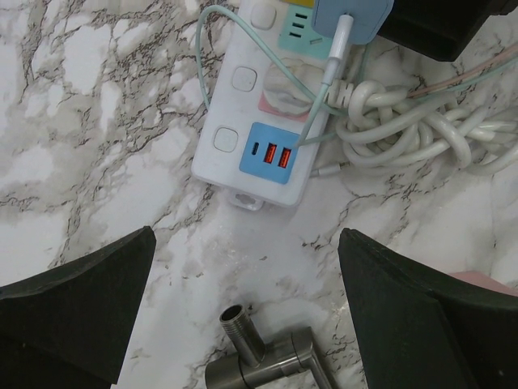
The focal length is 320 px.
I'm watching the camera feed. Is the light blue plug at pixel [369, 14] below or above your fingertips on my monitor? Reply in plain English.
The light blue plug at pixel [369, 14] appears above the fingertips in the frame.
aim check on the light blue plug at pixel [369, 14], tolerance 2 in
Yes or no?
no
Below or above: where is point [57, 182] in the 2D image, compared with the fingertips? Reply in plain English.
In the 2D image, point [57, 182] is above the fingertips.
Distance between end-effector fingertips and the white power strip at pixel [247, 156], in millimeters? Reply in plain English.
The distance separating the white power strip at pixel [247, 156] from the fingertips is 75 mm.
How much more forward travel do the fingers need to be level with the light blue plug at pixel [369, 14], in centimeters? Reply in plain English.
Along where the gripper points, the separation between its tips and the light blue plug at pixel [369, 14] is 5.1 cm.
